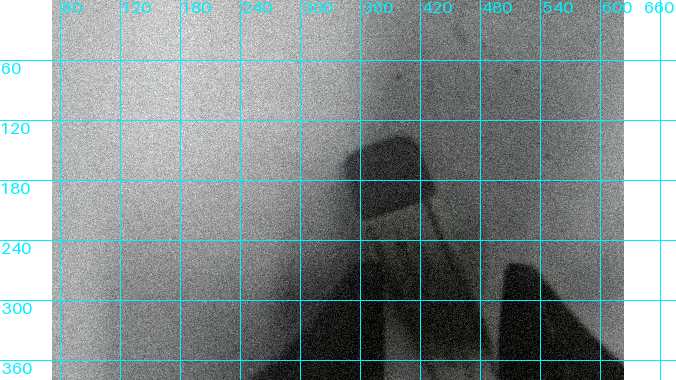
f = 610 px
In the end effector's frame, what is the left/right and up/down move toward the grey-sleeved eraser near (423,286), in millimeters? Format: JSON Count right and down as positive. {"right_mm": -4, "down_mm": -3}
